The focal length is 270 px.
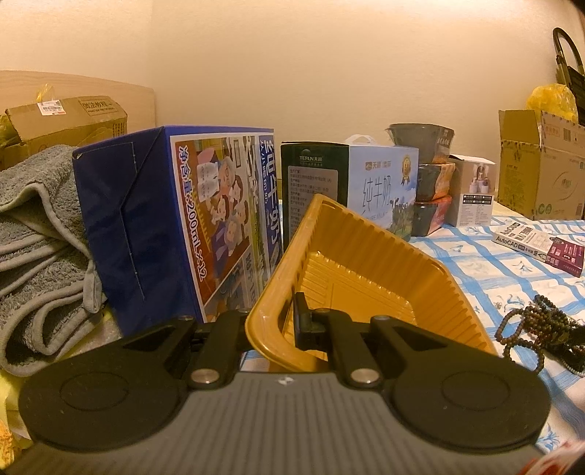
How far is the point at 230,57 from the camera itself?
42.64 inches

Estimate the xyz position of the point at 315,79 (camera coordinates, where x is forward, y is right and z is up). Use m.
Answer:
(1.096, 0.143, 0.690)

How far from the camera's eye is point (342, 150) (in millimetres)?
333

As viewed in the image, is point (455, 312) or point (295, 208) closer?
point (455, 312)

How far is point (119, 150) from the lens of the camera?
13.8 centimetres

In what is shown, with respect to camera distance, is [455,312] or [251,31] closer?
[455,312]

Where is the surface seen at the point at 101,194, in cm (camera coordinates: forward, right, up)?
(15.2, -12.3, 2.5)

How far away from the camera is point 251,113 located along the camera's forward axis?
1.17m

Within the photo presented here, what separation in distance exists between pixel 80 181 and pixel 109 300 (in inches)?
3.98

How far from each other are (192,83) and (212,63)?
0.471ft

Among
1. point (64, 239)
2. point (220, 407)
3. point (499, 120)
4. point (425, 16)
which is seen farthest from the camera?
point (425, 16)

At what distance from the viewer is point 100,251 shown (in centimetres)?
17.0

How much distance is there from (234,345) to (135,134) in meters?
0.13

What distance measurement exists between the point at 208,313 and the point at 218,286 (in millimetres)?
24

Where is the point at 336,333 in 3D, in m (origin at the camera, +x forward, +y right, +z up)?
(0.083, 0.017, -0.033)

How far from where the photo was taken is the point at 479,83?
0.98 meters

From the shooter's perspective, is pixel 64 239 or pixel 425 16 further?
pixel 425 16

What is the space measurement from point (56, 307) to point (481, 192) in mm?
849

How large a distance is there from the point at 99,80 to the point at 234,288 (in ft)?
3.37

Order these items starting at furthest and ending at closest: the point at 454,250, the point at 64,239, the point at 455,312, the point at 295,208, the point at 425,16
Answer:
the point at 425,16, the point at 454,250, the point at 295,208, the point at 455,312, the point at 64,239

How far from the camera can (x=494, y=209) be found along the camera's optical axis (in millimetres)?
810

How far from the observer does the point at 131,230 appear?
158 mm

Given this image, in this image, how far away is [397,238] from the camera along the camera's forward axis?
337 millimetres
